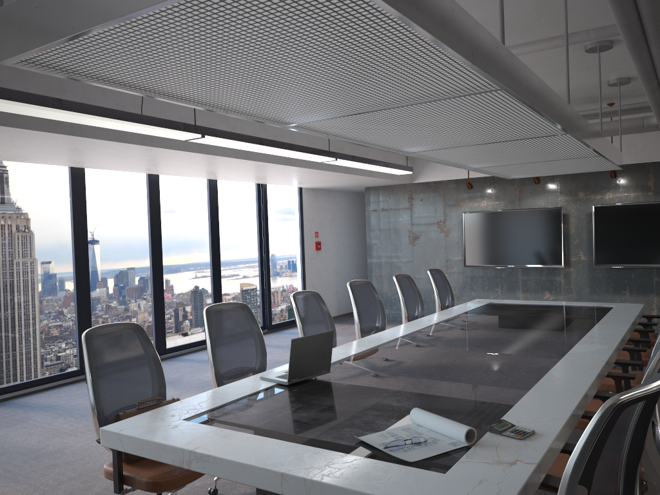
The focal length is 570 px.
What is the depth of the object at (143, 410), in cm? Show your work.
Endpoints: (165, 400), (127, 463)
Actual size ≈ 40.8 cm
Size in pixels = √((165 - 127)² + (463 - 400)²) = 74 px
Depth = focal length × actual size / size in pixels = 570 × 40.8 / 74 = 314.3 cm
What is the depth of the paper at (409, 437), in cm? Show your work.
Endpoints: (357, 438), (476, 434)
Actual size ≈ 50.5 cm
Size in pixels = √((476 - 357)² + (438 - 434)²) = 119 px
Depth = focal length × actual size / size in pixels = 570 × 50.5 / 119 = 241.9 cm
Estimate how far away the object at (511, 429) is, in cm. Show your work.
Endpoints: (491, 424), (531, 434)
Actual size ≈ 18.0 cm
Size in pixels = √((531 - 491)² + (434 - 424)²) = 41 px
Depth = focal length × actual size / size in pixels = 570 × 18.0 / 41 = 250.2 cm
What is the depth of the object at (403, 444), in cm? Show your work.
Endpoints: (384, 447), (426, 438)
Actual size ≈ 17.7 cm
Size in pixels = √((426 - 384)² + (447 - 438)²) = 43 px
Depth = focal length × actual size / size in pixels = 570 × 17.7 / 43 = 234.6 cm
